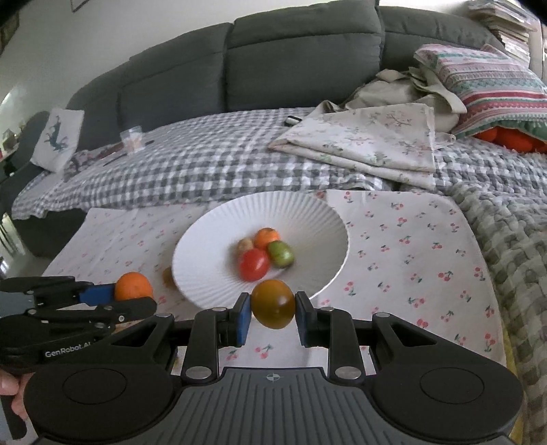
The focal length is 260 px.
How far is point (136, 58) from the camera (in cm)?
91.6
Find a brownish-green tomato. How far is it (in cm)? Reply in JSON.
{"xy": [272, 303], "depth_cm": 12.9}
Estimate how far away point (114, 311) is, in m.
0.148
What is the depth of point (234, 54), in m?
0.789
